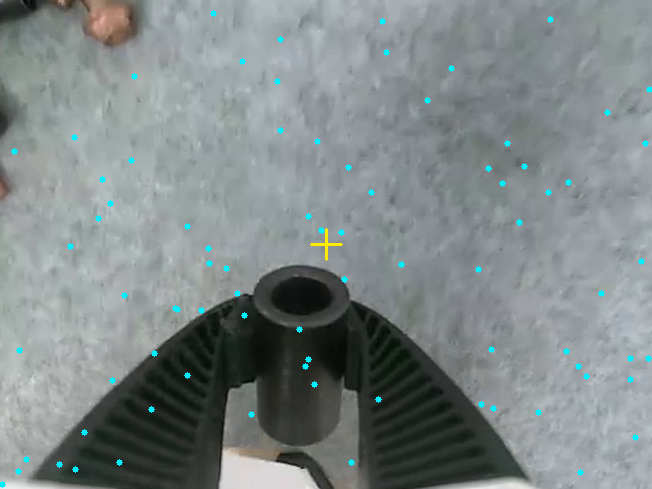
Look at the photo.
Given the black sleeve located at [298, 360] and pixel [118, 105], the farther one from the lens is pixel [118, 105].
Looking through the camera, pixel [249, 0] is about 0.24 m away.
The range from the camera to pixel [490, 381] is 0.26 m.
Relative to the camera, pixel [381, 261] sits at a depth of 0.25 m.
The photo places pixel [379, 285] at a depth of 0.25 m.
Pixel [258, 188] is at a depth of 0.24 m.
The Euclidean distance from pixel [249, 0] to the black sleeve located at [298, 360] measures 0.17 m.
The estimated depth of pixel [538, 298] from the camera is 0.26 m.
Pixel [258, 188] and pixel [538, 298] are 0.13 m apart.
